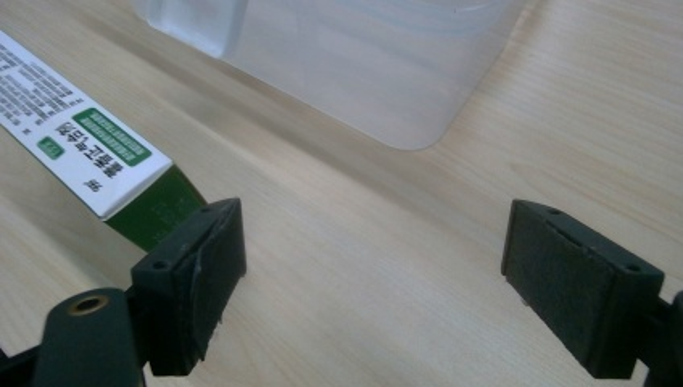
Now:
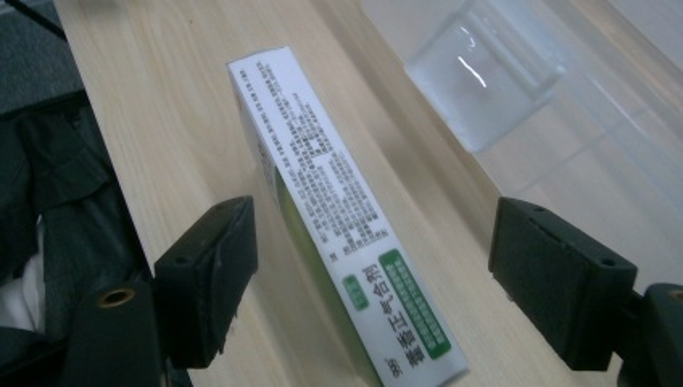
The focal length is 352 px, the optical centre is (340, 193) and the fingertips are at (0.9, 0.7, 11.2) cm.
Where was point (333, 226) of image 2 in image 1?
[23, 110]
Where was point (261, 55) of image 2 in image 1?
out of view
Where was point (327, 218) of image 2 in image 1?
[18, 107]
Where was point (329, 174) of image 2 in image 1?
[18, 78]
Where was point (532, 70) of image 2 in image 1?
out of view
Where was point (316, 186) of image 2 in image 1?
[4, 89]
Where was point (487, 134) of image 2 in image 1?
[224, 36]
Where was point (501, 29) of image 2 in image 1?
out of view
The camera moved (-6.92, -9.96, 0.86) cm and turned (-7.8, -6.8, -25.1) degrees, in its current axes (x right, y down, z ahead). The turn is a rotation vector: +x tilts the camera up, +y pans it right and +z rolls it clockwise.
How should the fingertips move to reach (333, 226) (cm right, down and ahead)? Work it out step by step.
Same point in image 1: (23, 110)
Lens distortion: small
Without the rotation = (23, 110) rotated by (7.8, 6.8, 25.1) degrees = (145, -49)
Parallax in y = -49 - 226 = -275 px
Pixels from centre = -49 - 193 = -242 px
Depth = (focal length * move down - pixels from centre * move ahead) / parallax = (352 * (-9.96) - (-242) * 0.86) / (-275) = (-3505.92 - (-208.12)) / (-275) = -3297.8 / (-275) = 12.0 cm
Right of the camera = (x - centre x) * depth / focal length = (333 - 340) * 12.0 / 352 = -0.2 cm
Down from the camera = (y - centre y) * depth / focal length = (226 - 193) * 12.0 / 352 = 1.1 cm
From the fingertips = (right, down, depth) - fingertips = (-0.2, 1.1, 12.0) - (0.9, 0.7, 11.2) = (-1.1, 0.4, 0.8) cm
Between the fingers? maybe
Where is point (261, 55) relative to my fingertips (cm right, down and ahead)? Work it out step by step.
Same point in image 1: out of view, so can't triangulate
Estimated depth ≈ 14.4 cm
Right of the camera = (x - centre x) * depth / focal length = (261 - 340) * 14.4 / 352 = -3.2 cm
Down from the camera = (y - centre y) * depth / focal length = (55 - 193) * 14.4 / 352 = -5.6 cm
From the fingertips = (right, down, depth) - fingertips = (-3.2, -5.6, 14.4) - (0.9, 0.7, 11.2) = (-4.1, -6.3, 3.2) cm
Between the fingers? no
